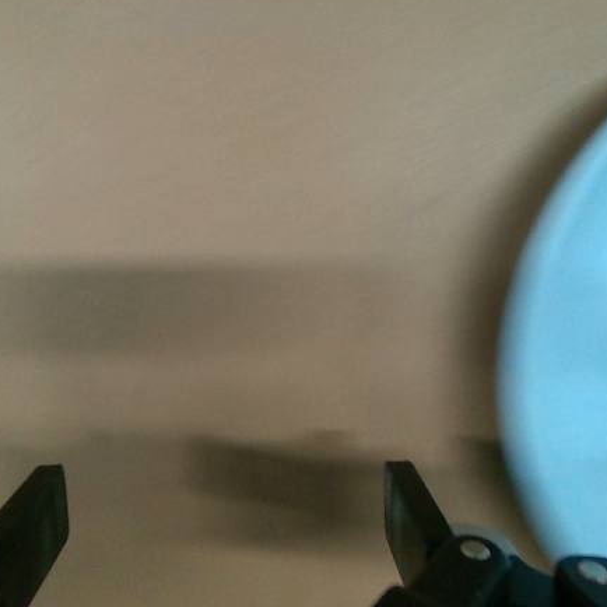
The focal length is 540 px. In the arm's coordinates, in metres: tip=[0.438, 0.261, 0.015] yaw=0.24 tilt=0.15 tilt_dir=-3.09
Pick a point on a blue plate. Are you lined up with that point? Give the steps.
Blue plate: pixel (602, 396)
Where the gripper would land: (238, 443)
Error right in the image ≈ 0.112 m
Error up in the image ≈ 0.021 m
Image right, in the arm's axes = (cos(yaw), sin(yaw)) = (cos(0.24), sin(0.24)) = (0.971, 0.238)
Image up, in the arm's axes = (-sin(yaw), cos(yaw)) = (-0.238, 0.971)
Move = error right * image right + error up * image up = 0.112 * (0.971, 0.238) + 0.021 * (-0.238, 0.971) = (0.104, 0.047) m
New position = tip + move = (0.438, 0.261) + (0.104, 0.047) = (0.542, 0.308) m
Distance to move = sqrt(0.104^2 + 0.047^2) = 0.114 m
Lined up (within 0.02 m)? 0.114 >= 0.02, so no
